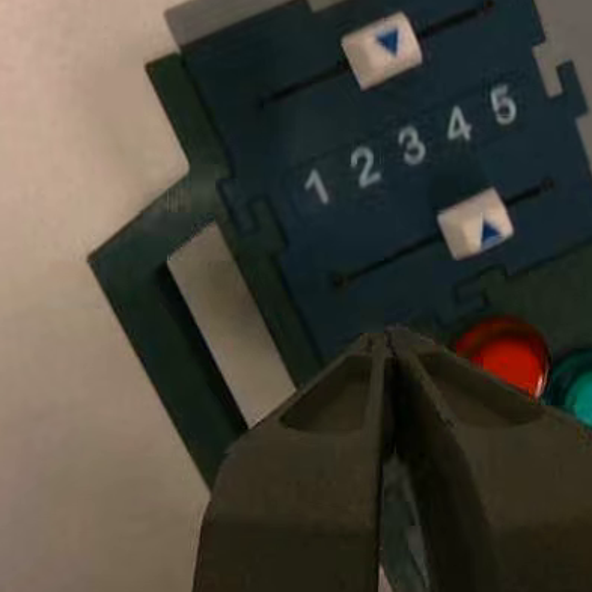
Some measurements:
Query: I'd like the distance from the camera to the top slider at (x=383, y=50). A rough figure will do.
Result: Close to 17 cm.
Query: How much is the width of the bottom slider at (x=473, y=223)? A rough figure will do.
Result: Approximately 2 cm.
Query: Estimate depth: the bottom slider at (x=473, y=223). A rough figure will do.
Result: Somewhere near 18 cm.
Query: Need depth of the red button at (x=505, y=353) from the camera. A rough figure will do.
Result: That's 20 cm.
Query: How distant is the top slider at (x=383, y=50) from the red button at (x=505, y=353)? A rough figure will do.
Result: I get 10 cm.
